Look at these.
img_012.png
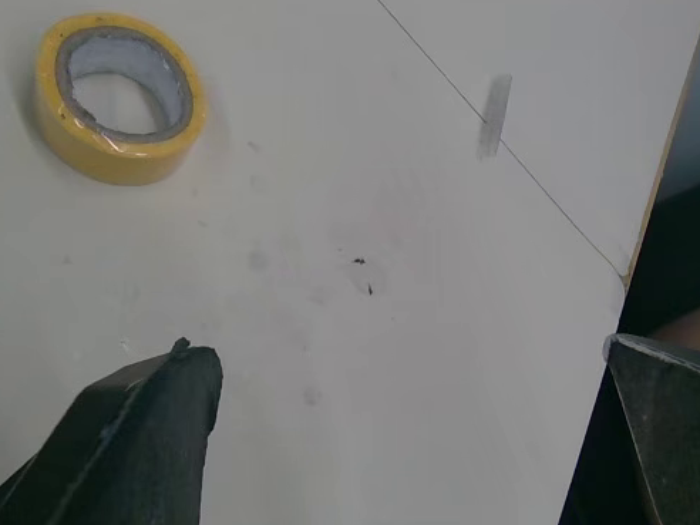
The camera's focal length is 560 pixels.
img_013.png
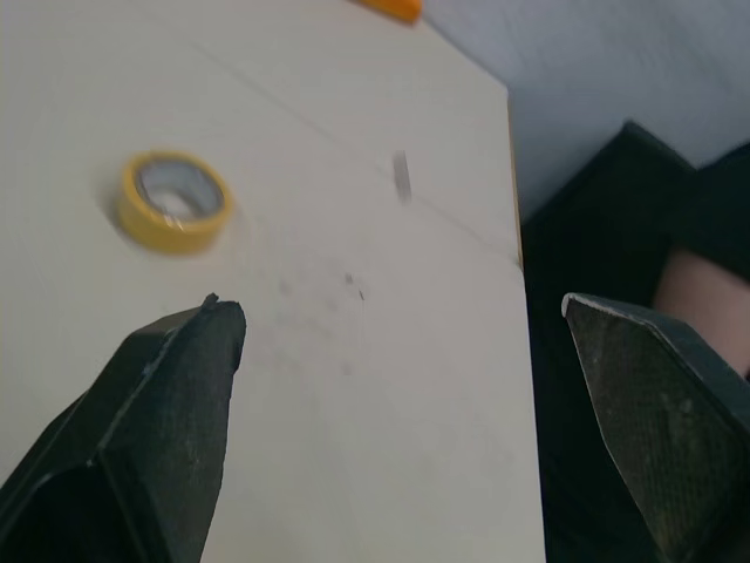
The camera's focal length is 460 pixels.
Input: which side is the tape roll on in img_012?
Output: left
